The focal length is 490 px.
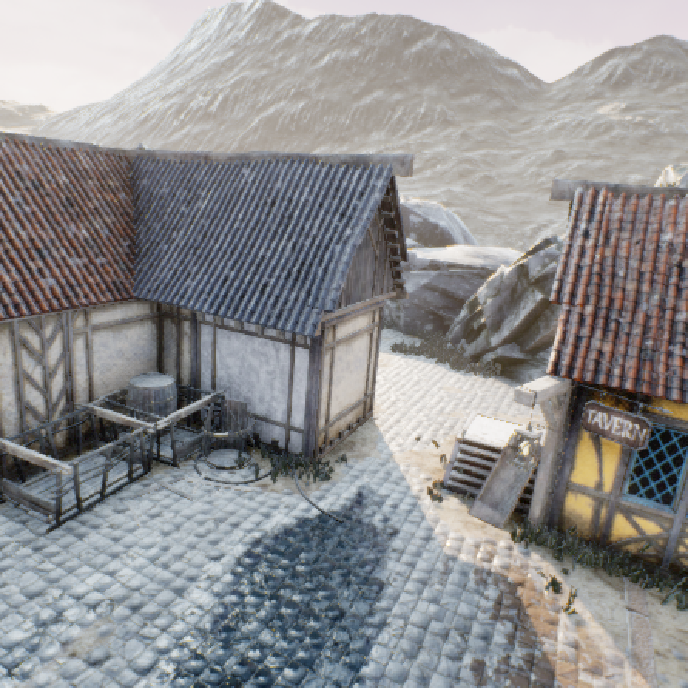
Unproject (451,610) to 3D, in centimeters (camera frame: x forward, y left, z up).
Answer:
(680, -143, -359)

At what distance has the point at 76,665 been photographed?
18.0 feet

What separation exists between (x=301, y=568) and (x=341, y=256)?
17.0 feet

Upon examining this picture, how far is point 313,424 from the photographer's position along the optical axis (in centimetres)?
987

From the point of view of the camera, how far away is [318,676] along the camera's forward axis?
18.6ft

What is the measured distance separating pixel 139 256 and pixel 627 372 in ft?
31.2

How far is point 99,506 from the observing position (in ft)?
26.7

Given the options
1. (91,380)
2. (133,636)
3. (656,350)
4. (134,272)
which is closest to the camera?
(133,636)

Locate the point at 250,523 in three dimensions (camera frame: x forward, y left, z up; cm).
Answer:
(811, 155, -294)

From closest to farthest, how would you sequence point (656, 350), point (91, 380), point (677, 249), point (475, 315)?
point (656, 350)
point (677, 249)
point (91, 380)
point (475, 315)

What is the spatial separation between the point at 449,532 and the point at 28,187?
10.3 metres

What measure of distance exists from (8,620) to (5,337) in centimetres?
436

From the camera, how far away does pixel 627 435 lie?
7164 mm

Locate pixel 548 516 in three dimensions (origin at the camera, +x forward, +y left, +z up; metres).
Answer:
(8.47, -3.42, -2.88)

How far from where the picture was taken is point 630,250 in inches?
322

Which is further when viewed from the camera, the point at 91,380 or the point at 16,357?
the point at 91,380

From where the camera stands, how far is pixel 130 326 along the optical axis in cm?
1032

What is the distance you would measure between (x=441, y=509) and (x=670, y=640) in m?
3.54

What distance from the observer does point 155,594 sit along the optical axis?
6.52m

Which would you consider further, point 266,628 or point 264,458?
point 264,458

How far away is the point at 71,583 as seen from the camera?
655 centimetres

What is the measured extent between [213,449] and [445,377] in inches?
333

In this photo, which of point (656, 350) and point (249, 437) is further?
point (249, 437)
